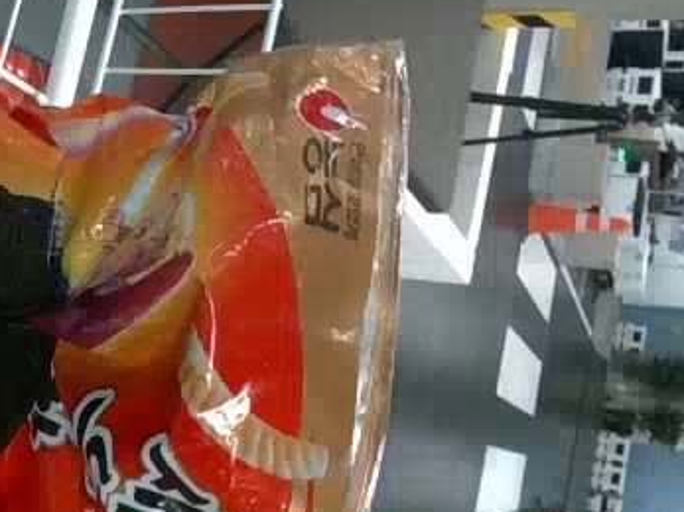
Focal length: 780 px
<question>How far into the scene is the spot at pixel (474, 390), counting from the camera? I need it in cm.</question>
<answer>507.4</answer>
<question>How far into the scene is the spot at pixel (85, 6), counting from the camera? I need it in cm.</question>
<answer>33.8</answer>
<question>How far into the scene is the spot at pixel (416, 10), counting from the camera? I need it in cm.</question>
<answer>127.7</answer>
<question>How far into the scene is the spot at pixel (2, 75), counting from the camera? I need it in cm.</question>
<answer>30.4</answer>
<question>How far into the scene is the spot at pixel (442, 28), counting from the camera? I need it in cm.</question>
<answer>138.3</answer>
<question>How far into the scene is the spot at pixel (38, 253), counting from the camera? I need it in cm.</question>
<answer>16.7</answer>
